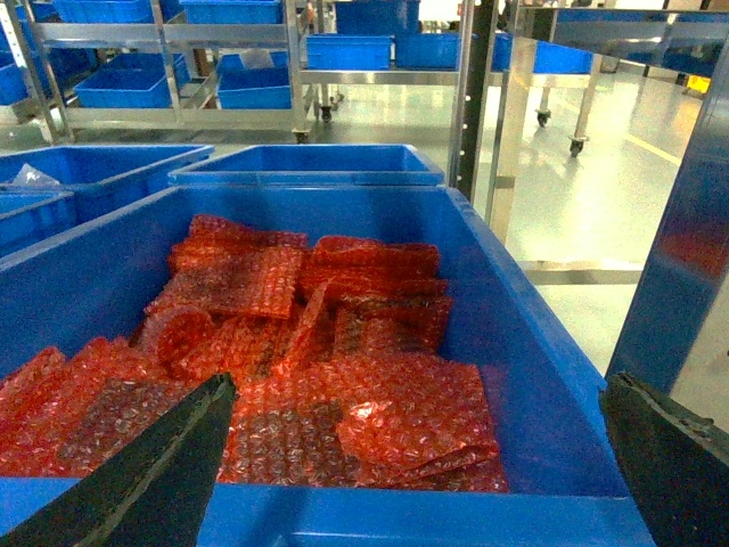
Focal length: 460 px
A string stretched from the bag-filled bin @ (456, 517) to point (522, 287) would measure 0.173m.
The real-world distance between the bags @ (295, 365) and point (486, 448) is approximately 0.143m.
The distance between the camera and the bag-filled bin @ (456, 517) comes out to 0.123m.
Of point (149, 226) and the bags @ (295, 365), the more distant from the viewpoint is point (149, 226).
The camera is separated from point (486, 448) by 0.254m.
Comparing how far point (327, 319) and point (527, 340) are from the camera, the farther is point (327, 319).
